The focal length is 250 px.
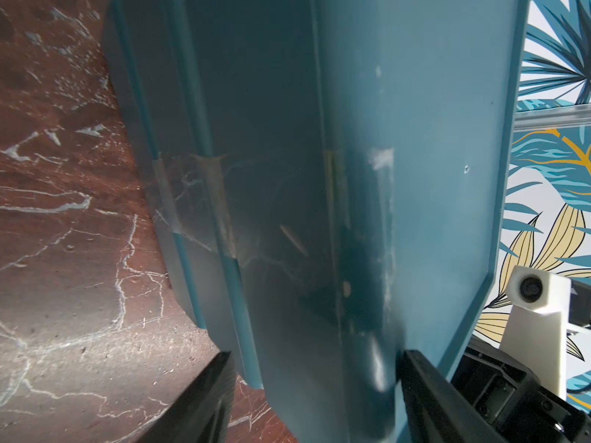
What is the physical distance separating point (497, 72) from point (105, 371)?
345 millimetres

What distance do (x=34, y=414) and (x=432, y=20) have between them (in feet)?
1.083

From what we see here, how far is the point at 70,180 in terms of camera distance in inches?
7.70

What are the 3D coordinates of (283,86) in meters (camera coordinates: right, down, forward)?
(-0.003, -0.032, 0.062)

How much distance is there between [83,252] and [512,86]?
0.317m

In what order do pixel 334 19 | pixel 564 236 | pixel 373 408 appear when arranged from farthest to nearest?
1. pixel 564 236
2. pixel 373 408
3. pixel 334 19

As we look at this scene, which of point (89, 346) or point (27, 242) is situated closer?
point (27, 242)

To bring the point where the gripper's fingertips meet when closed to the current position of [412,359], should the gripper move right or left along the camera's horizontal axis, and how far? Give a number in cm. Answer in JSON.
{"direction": "right", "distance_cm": 3.3}

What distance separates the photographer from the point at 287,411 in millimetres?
121

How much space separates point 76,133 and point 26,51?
4.9 cm

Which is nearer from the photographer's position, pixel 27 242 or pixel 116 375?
pixel 27 242

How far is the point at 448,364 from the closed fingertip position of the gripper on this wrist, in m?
0.093

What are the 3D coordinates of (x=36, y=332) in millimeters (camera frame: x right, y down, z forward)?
(-187, 76, 197)

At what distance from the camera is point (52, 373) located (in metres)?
0.205

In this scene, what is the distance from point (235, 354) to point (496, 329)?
690mm

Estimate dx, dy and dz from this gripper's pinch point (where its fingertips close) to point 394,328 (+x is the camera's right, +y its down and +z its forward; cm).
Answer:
(2.7, -1.5, -1.1)

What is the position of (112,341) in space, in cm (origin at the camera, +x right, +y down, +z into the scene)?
(-15.5, 9.6, 22.7)

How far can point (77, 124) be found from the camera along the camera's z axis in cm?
19.4

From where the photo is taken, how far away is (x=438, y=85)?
77mm

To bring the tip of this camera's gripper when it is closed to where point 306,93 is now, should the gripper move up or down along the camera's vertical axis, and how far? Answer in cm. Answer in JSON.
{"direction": "up", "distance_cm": 7.8}

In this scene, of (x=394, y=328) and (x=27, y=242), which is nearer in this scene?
(x=394, y=328)

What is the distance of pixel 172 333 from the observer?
0.845 ft

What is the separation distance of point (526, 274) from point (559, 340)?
0.050 metres

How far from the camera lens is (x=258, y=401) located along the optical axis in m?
0.344

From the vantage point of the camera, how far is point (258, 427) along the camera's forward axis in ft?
1.147

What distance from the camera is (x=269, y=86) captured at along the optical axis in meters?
0.065

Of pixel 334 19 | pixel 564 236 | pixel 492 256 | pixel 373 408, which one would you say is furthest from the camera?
pixel 564 236
